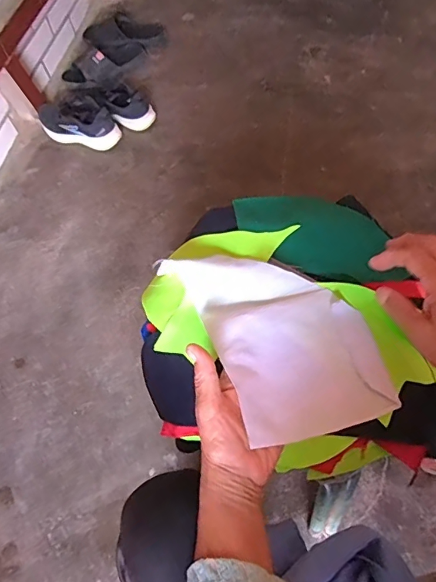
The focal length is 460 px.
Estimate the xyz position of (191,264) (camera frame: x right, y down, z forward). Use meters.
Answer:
(-0.028, -0.029, 0.490)

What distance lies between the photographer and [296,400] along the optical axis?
1.364 feet

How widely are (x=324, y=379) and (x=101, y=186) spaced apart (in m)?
0.913

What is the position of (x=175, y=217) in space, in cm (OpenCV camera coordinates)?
(-10.2, -17.8, 111.1)

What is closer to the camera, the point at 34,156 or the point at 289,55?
the point at 34,156

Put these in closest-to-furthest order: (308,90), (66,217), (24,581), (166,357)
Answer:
(166,357) → (24,581) → (66,217) → (308,90)

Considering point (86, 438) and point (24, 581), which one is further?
point (86, 438)

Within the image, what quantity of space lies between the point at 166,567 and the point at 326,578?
127 mm

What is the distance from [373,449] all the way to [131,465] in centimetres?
53.3

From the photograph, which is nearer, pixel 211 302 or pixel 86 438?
pixel 211 302

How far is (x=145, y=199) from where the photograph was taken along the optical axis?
1142 millimetres

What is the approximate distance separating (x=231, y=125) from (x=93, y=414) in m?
0.852

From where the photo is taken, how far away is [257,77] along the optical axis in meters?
1.373

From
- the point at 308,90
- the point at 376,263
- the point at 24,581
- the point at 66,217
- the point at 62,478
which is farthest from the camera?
the point at 308,90

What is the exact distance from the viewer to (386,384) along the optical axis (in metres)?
0.422

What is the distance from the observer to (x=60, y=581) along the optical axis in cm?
73.5

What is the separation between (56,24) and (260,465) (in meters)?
1.508

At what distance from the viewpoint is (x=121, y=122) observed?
124.2 centimetres

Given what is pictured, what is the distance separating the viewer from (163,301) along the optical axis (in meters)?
0.497

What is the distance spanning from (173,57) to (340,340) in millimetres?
1275

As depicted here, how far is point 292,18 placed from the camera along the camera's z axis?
149.5cm

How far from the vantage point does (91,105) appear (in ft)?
3.938

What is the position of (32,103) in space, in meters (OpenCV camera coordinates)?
(-0.513, -0.518, 1.256)
